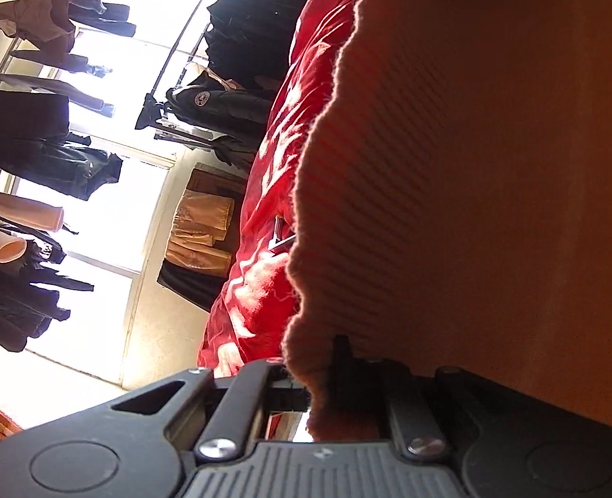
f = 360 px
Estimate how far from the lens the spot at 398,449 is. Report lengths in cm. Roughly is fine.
6 centimeters
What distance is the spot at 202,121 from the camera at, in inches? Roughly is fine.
54 inches
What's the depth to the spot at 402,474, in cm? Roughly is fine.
5 centimeters
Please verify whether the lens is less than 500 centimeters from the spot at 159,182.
Yes
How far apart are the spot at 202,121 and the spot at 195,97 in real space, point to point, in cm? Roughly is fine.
11 centimeters
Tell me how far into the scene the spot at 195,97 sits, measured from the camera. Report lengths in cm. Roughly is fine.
132 centimeters
